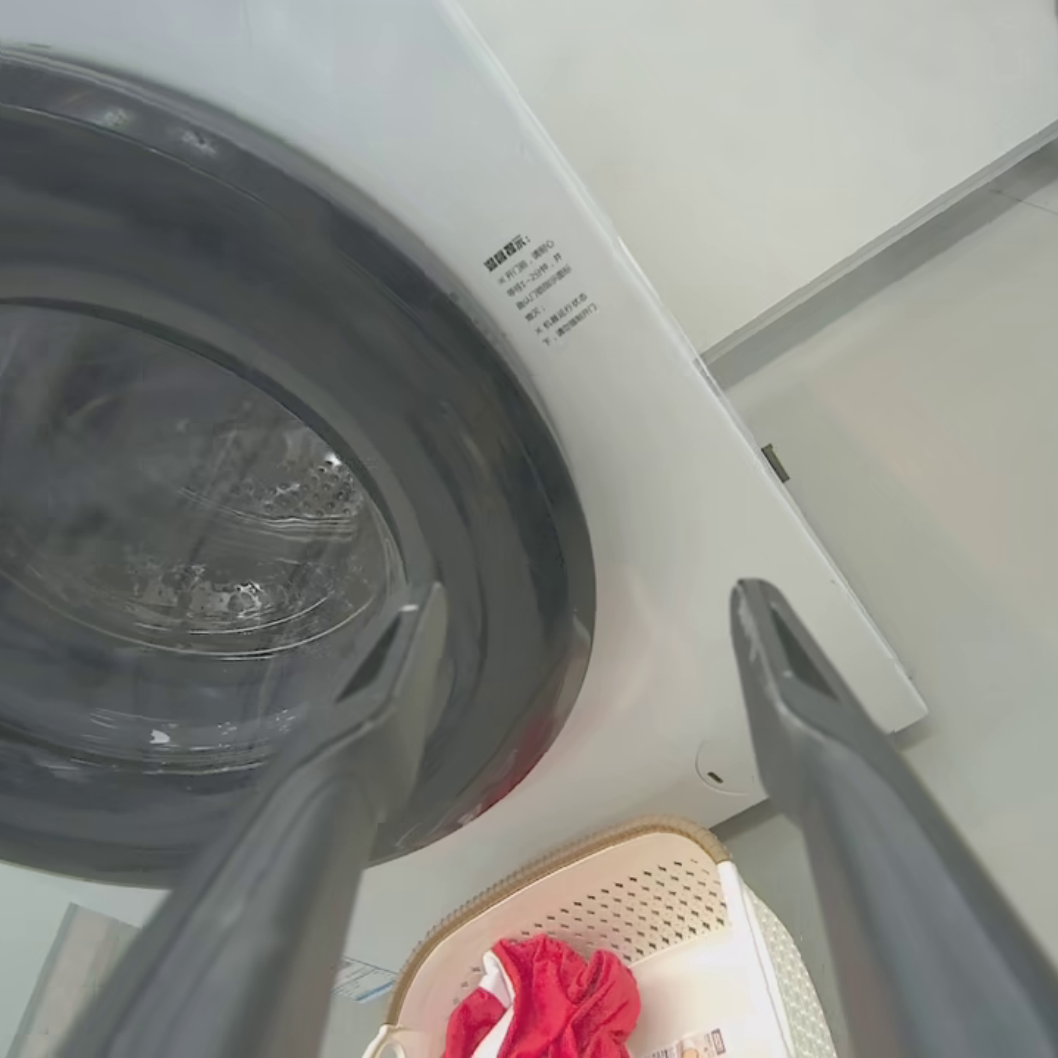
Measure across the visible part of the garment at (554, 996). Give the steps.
True span ~ 12.2 cm
Edge pixels: (468, 996), (638, 996)
Span in the image = 638 - 468 = 170 px
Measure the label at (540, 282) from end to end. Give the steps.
True span ~ 4.5 cm
Edge pixels: (510, 240), (573, 328)
Span in the image = sqrt((573 - 510)**2 + (328 - 240)**2) = 108 px
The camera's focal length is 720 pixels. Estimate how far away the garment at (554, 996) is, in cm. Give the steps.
Distance = focal length * true span / span in the image = 720 * 12.2 / 170 = 51.7 cm
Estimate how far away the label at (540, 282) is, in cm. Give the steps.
Distance = focal length * true span / span in the image = 720 * 4.5 / 108 = 30.0 cm
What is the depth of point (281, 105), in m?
0.263
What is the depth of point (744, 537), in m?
0.411
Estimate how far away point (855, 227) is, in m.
0.896
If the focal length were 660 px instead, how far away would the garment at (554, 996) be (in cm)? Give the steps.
Distance = focal length * true span / span in the image = 660 * 12.2 / 170 = 47.4 cm
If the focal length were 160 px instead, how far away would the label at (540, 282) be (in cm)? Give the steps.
Distance = focal length * true span / span in the image = 160 * 4.5 / 108 = 6.7 cm
